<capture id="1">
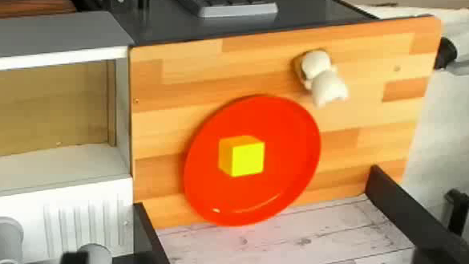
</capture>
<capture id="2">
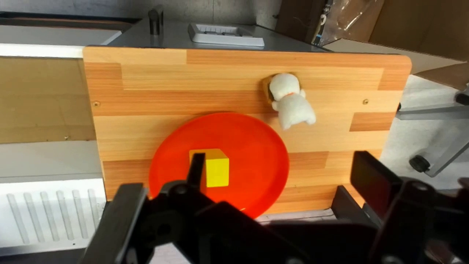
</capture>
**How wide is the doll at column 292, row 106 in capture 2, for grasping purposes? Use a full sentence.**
The estimated width of the doll at column 292, row 106 in capture 2 is 1.8 inches.

